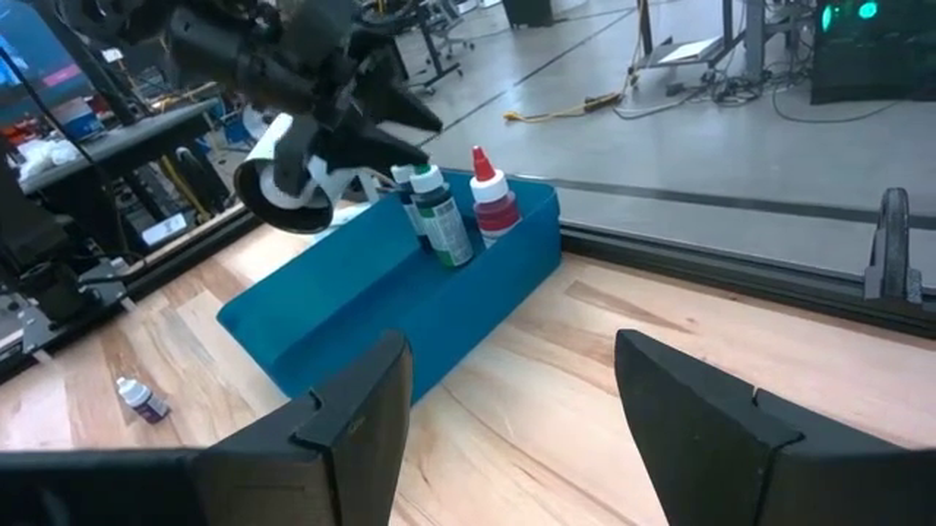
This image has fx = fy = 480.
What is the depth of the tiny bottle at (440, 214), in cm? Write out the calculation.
True size ≈ 3.3 cm
Edge pixels: (423, 222), (457, 208)
Size in the image = √((457 − 423)² + (222 − 208)²) = 37 px
Depth = focal length × true size / size in the image = 480 × 3.3 / 37 = 42.8 cm
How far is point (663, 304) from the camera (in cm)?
33.8
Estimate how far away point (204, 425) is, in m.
0.388
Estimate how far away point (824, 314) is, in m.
0.288
